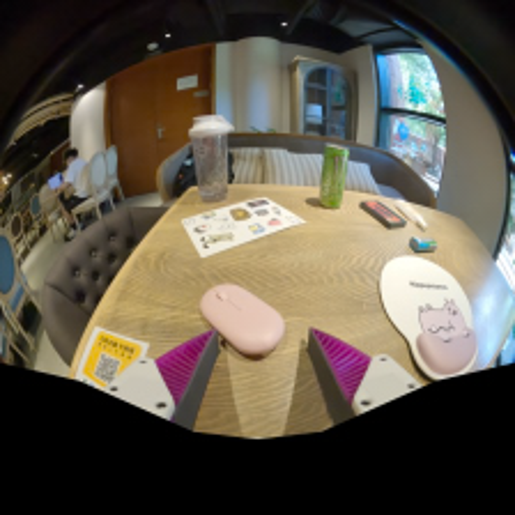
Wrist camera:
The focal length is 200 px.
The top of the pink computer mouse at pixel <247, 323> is 2.2 cm above the work surface.
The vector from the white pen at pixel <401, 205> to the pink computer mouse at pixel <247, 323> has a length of 56.0 cm.
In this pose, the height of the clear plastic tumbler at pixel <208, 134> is 20.8 cm.
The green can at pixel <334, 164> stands 14.1 cm high.
